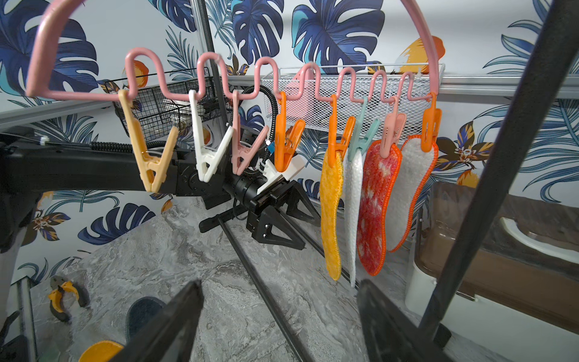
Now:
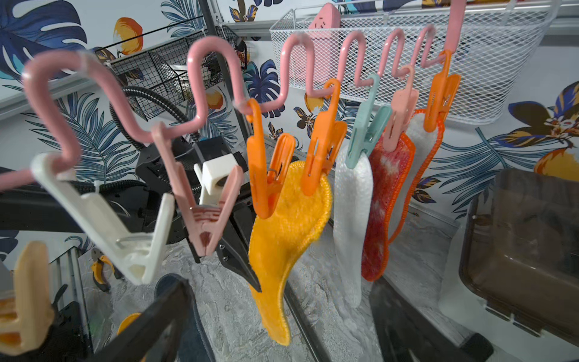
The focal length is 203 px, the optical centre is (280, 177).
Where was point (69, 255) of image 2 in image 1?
[19, 286]
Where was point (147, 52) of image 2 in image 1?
[151, 88]
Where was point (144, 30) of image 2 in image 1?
[150, 72]
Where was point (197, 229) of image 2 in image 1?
moved
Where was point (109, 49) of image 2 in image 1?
[116, 82]
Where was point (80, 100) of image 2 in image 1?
[78, 121]
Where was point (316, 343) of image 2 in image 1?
[301, 350]
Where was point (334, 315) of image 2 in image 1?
[317, 322]
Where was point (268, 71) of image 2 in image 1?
[253, 114]
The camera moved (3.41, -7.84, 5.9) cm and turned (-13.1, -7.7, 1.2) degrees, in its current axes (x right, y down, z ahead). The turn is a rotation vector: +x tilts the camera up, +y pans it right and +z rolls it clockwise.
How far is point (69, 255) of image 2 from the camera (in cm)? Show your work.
Match in image 1: (19, 286)
Lens distortion: small, but non-square pixels can throw off triangulation
Depth ≈ 62.6 cm
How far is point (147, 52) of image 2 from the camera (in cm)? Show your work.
Match in image 1: (151, 88)
Lens distortion: small, but non-square pixels can throw off triangulation
Depth ≈ 58.1 cm
